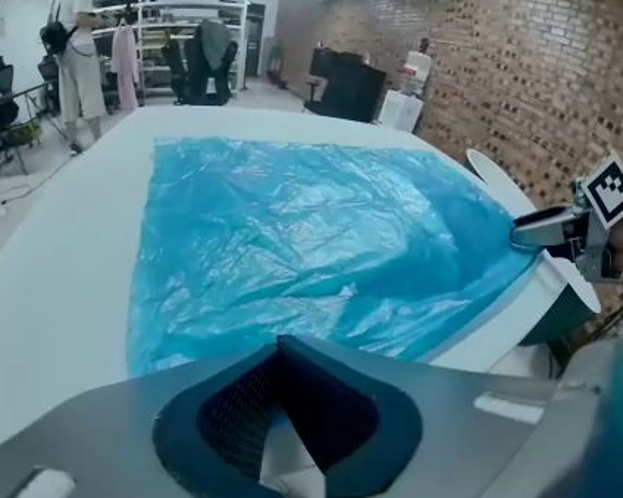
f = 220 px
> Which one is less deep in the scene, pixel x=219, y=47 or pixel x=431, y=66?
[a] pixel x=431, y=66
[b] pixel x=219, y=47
[b] pixel x=219, y=47
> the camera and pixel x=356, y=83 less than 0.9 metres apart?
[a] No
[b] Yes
[a] No
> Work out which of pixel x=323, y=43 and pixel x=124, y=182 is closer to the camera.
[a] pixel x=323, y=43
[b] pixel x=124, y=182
[b] pixel x=124, y=182
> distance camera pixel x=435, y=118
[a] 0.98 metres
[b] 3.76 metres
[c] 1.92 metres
[c] 1.92 metres
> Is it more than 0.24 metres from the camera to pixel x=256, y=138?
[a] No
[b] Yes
[b] Yes
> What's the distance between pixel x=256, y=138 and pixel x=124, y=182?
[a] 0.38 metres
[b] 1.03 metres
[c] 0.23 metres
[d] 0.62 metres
[c] 0.23 metres
